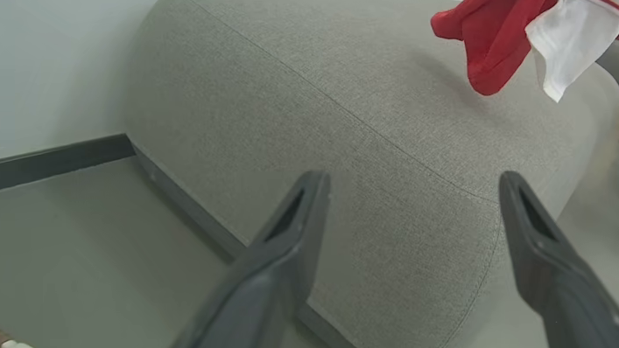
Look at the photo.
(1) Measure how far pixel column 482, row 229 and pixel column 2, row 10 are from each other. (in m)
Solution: 0.554 meters or so.
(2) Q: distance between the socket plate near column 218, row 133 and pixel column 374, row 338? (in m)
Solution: I don't see a socket plate.
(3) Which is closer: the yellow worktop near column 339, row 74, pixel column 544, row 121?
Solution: I don't see any yellow worktop in this image.
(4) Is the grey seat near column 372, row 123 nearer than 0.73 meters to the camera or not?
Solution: yes
